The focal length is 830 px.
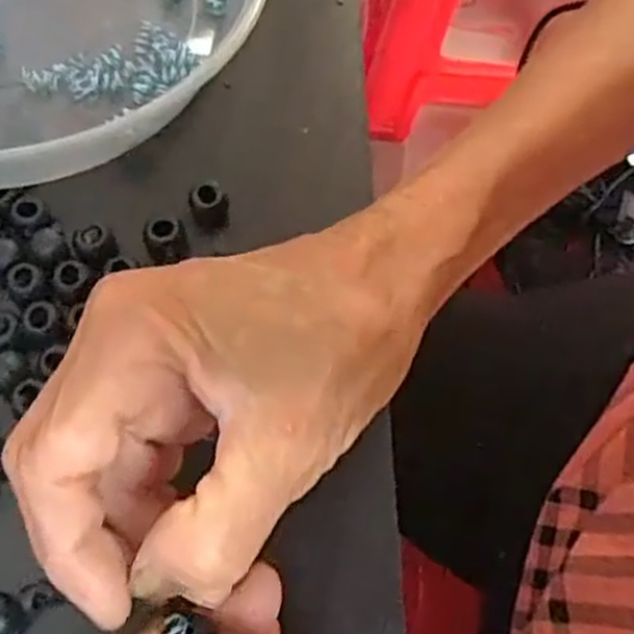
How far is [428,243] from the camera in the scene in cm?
22.5

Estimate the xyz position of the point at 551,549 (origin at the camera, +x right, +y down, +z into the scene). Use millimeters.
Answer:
(103, 102, 385)

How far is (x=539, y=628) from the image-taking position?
35.6 centimetres

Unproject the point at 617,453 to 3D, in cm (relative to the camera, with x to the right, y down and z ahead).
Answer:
(13.1, 5.9, 38.1)

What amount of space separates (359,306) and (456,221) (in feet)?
0.141

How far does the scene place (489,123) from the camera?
24.9cm

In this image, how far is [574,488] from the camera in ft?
1.271

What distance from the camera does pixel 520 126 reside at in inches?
9.75

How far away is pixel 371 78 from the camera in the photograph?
3.718 ft

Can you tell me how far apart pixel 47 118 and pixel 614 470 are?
0.284m

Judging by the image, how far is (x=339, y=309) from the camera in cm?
20.5

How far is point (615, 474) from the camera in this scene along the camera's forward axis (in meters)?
0.376

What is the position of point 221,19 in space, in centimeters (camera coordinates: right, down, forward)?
(-4.2, -13.0, 34.9)

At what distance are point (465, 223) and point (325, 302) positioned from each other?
0.051 m

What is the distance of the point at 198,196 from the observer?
1.005 ft
